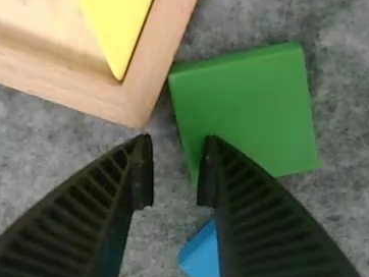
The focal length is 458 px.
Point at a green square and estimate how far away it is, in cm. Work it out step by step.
Position in the image: (243, 110)
Edge pixels: (176, 125), (311, 105)
Size in the image = √((311 - 176)² + (125 - 105)²) = 136 px
Actual size ≈ 3.6 cm
Distance from the camera = focal length · actual size / size in the image = 458 · 3.6 / 136 = 12.1 cm
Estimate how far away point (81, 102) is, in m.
0.119
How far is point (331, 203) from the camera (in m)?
0.138
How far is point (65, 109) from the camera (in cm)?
12.8
